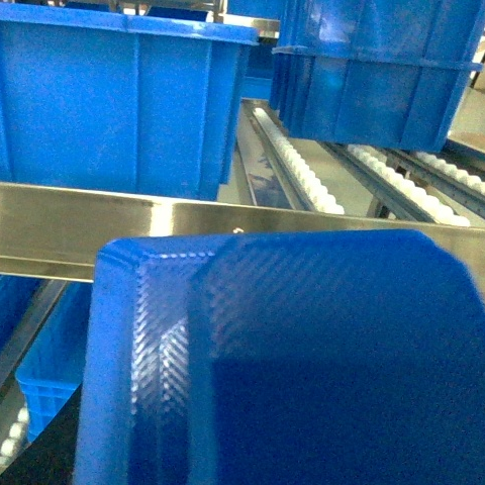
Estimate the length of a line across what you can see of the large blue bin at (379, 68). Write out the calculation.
Actual size ≈ 36.3 cm
Edge pixels: (277, 60), (467, 76)
Size in the image = √((467 - 277)² + (76 - 60)²) = 191 px
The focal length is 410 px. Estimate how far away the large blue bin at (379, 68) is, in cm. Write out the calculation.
Distance from the camera = focal length · actual size / size in the image = 410 · 36.3 / 191 = 77.9 cm
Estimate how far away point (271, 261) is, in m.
0.065
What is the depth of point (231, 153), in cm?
40.9
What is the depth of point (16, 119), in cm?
38.6
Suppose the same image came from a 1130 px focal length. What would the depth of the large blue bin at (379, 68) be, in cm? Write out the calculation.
Distance from the camera = focal length · actual size / size in the image = 1130 · 36.3 / 191 = 214.8 cm
